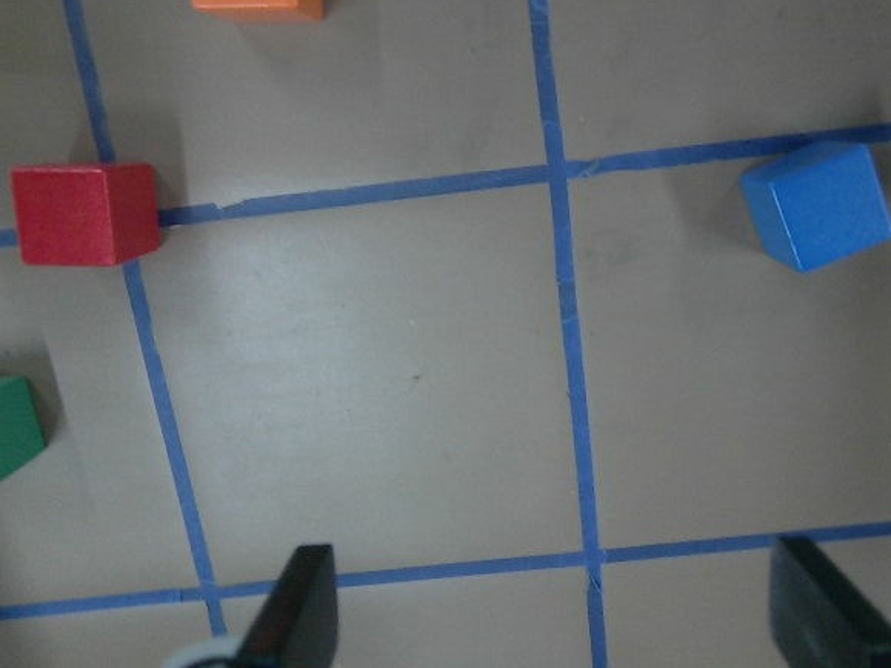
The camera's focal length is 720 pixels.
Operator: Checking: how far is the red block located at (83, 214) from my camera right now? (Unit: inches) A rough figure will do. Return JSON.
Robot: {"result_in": 14}
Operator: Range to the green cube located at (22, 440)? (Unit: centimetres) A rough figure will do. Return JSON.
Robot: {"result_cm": 42}
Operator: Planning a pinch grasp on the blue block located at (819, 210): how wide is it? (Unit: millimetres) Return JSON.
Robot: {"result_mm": 63}
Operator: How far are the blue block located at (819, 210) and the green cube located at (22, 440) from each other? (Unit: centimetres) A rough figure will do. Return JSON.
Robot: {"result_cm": 46}
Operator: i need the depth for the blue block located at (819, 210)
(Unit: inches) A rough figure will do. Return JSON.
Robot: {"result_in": 14}
